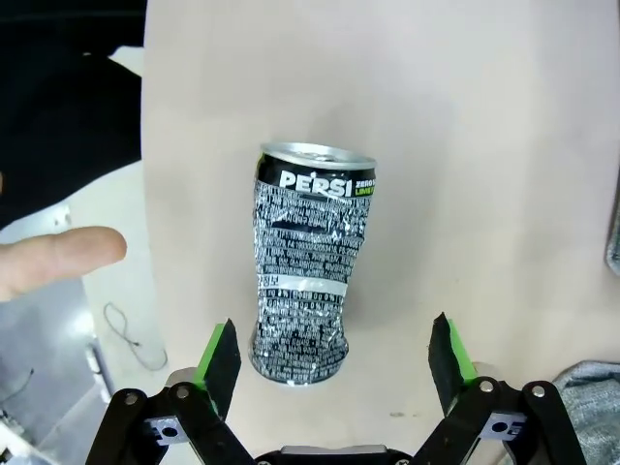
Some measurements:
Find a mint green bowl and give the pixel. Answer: Not in this picture
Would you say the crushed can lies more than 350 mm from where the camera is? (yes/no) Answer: No
